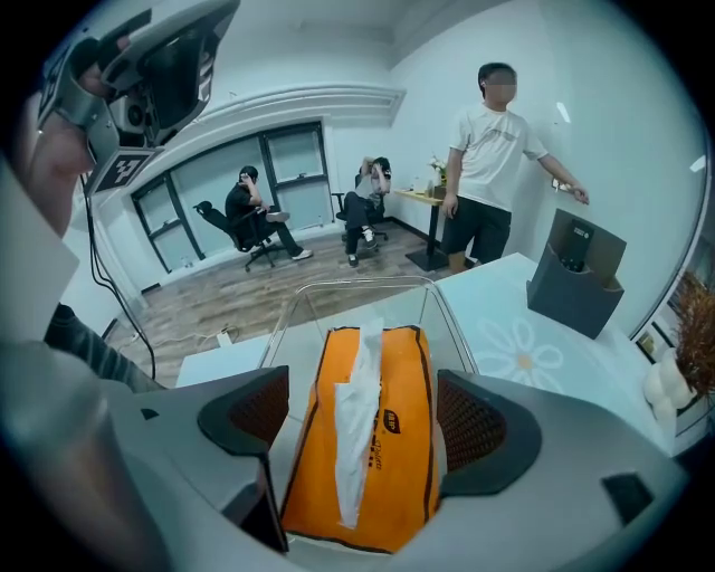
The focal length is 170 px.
Give a pixel on any table, and its distance along the optical axis in feet. Not visible? Then just say 'skip'.
<492, 293>, 1.1 ft

Given the point at <337, 133> and the point at <307, 182>, return the one closer to the camera.
The point at <337, 133>

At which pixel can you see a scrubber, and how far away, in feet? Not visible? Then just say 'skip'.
skip

What's the distance from my viewpoint to the point at <336, 167>?
7.4 ft

